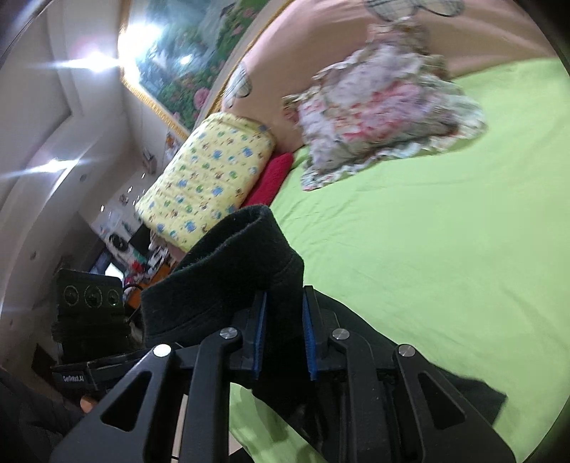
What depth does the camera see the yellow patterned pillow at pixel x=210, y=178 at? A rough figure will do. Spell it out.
twenty-six inches
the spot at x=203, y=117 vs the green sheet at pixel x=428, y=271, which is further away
the spot at x=203, y=117
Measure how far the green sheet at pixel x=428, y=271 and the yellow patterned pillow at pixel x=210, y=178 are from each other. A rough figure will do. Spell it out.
twenty-six inches
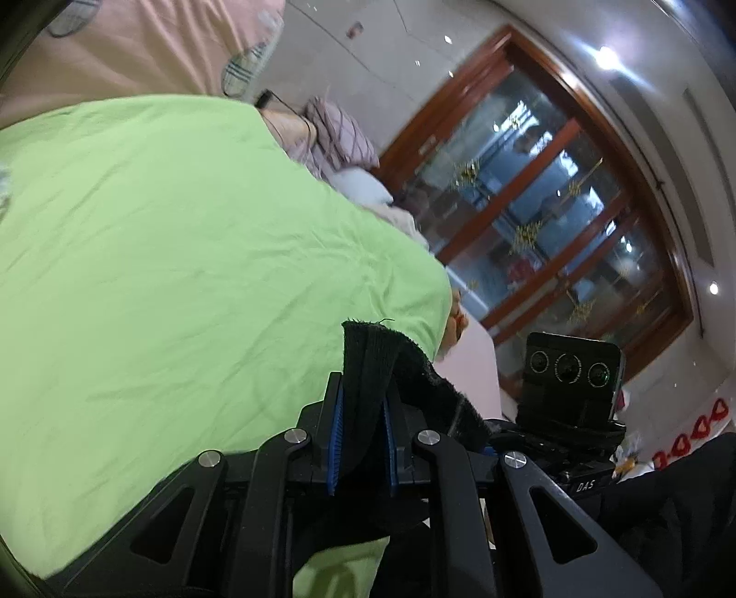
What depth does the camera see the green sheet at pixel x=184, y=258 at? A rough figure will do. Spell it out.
ten inches
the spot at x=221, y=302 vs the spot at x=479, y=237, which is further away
the spot at x=479, y=237
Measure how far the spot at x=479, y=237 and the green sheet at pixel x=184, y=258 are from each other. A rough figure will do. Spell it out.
eighty-nine inches
